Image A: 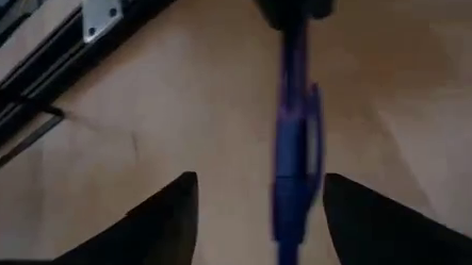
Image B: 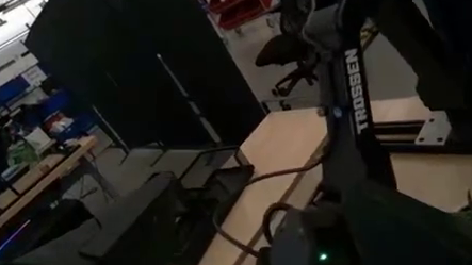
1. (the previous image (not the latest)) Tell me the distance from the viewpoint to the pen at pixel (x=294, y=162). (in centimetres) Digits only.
11.2
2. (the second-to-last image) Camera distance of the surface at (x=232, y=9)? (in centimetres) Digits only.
28.0
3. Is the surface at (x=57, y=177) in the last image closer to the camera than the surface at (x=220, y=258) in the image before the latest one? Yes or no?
no
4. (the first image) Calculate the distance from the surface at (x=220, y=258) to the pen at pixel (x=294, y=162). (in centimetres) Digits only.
13.1
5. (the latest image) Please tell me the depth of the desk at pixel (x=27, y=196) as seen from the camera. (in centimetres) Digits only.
214.5
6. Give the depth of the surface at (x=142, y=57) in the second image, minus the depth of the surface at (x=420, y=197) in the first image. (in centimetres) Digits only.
229.0
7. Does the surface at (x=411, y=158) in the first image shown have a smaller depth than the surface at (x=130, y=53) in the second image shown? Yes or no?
yes
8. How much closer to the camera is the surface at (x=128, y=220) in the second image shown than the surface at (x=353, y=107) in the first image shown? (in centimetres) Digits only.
13.1
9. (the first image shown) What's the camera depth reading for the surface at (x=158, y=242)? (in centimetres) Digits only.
6.4
